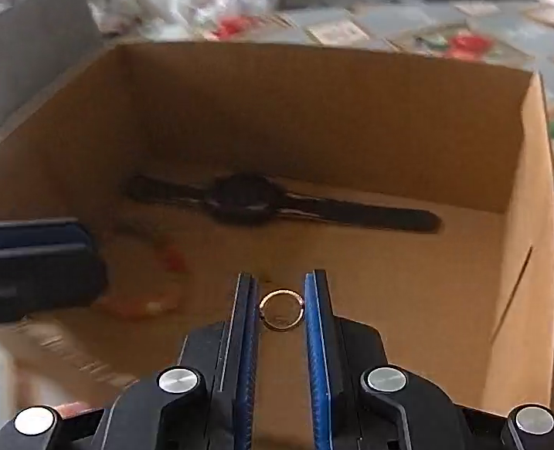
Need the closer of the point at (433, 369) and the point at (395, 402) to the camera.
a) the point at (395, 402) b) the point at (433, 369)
a) the point at (395, 402)

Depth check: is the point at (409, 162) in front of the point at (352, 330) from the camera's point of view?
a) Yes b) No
b) No

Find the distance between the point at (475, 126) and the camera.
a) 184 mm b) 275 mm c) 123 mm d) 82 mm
b) 275 mm

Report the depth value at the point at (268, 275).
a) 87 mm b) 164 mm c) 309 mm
c) 309 mm

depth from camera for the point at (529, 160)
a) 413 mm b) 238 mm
b) 238 mm

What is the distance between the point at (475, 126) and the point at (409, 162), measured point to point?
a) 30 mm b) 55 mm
b) 55 mm

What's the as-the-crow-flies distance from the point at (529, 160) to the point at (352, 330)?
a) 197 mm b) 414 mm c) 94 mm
a) 197 mm

